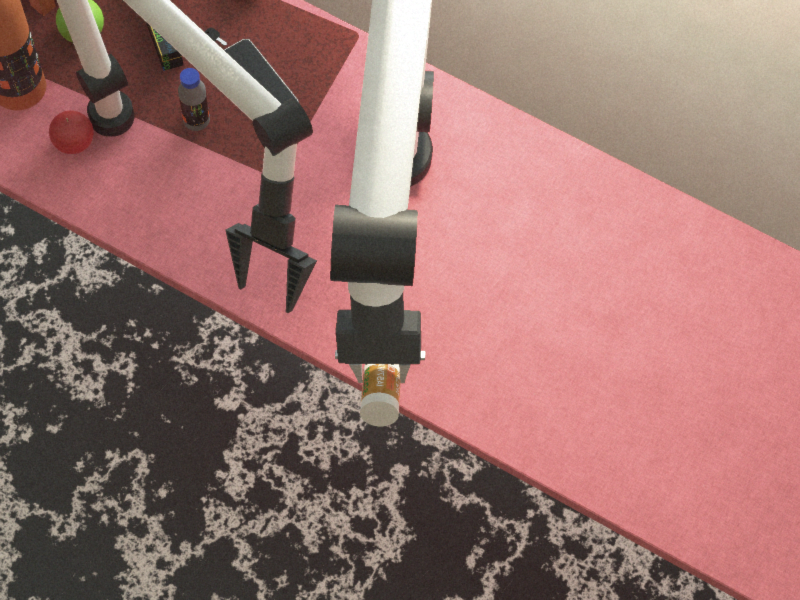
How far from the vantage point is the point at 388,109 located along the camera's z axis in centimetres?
180.1

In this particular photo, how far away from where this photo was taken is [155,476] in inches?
117.00

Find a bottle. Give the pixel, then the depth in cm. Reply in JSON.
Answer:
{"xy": [380, 394], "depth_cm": 195.0}

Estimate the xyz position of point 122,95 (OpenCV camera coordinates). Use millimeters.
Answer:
(-446, -329, 2405)

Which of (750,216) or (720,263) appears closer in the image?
(720,263)

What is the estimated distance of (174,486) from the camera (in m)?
2.965

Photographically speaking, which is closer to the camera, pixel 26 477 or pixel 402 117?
pixel 402 117

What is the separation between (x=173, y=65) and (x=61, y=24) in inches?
7.50

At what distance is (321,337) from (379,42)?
604mm

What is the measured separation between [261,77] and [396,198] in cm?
74.1

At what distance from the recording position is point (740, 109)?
266.9 cm

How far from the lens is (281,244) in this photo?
2.044 m

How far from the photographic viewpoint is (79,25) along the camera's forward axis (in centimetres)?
220.7

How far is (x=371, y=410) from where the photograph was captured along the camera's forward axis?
76.99 inches

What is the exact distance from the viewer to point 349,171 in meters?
2.405

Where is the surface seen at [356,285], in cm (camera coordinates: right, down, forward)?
(-5.3, -1.8, 183.2)

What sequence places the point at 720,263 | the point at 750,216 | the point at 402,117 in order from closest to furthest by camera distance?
the point at 402,117 → the point at 720,263 → the point at 750,216

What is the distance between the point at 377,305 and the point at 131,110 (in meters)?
0.751
